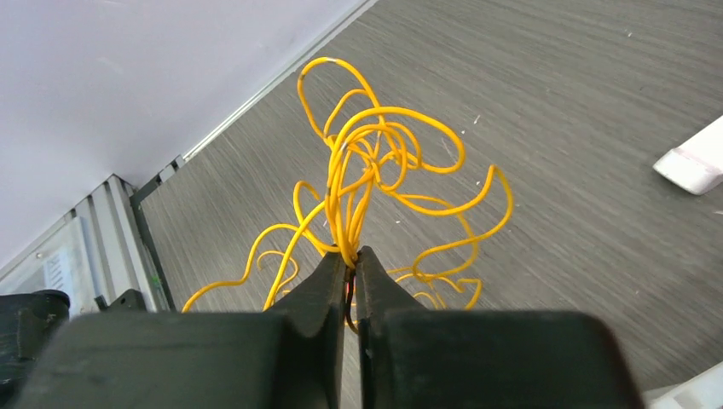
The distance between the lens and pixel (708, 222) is twenty-three centimetres.
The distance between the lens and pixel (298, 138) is forty-one centimetres.
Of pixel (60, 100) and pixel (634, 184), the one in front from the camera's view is pixel (634, 184).
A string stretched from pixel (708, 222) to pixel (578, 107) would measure twelve centimetres.
